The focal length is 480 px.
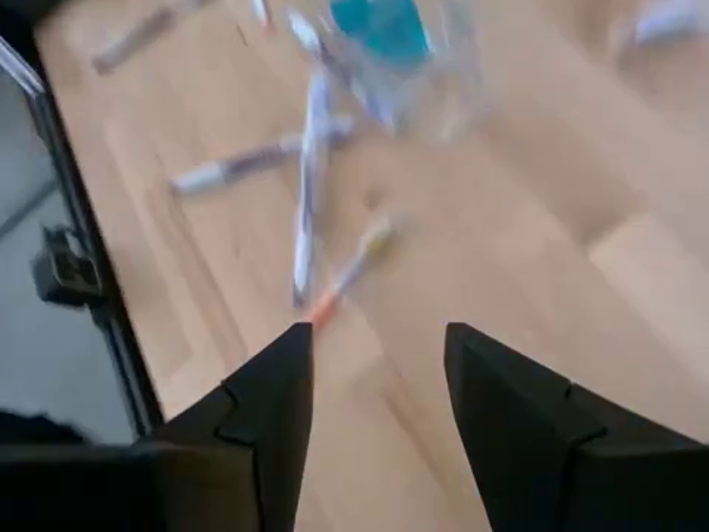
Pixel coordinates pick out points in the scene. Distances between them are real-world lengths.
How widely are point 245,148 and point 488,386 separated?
1.254ft

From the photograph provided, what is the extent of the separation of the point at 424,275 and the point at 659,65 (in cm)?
20.2

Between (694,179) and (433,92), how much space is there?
18.1 cm

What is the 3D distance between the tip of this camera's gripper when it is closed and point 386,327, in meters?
0.22

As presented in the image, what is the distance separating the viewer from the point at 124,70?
52.8 cm

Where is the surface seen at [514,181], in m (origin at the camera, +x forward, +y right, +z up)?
(0.324, 0.107, 0.057)

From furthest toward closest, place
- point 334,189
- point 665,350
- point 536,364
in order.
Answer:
point 334,189 > point 665,350 > point 536,364

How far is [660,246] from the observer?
0.28 m

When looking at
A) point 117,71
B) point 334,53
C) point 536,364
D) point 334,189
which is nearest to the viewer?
point 536,364

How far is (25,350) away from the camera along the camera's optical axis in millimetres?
1746

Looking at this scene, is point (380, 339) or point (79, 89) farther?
point (79, 89)

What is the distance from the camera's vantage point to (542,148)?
1.062 feet

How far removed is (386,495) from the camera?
301mm

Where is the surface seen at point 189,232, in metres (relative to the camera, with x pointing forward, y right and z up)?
(0.422, -0.147, 0.030)

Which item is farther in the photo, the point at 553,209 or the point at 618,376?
the point at 553,209

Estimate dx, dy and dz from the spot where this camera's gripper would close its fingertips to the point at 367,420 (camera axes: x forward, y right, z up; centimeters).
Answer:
(20.8, 0.1, -8.4)

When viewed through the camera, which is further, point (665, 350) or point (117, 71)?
point (117, 71)

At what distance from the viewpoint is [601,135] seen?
12.26 inches

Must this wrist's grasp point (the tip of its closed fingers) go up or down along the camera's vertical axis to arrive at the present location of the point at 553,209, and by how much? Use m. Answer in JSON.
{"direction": "up", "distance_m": 0.054}

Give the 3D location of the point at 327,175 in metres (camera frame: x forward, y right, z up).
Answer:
(0.381, -0.022, 0.072)

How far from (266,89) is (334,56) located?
0.07m

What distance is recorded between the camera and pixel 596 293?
0.29 meters

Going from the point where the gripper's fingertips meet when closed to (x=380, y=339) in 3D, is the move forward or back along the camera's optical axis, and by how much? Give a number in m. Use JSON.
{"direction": "forward", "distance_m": 0.220}

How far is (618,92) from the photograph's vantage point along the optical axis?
1.035 ft

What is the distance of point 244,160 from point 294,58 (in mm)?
107

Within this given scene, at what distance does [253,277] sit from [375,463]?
6.64 inches

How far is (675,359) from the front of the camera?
0.869ft
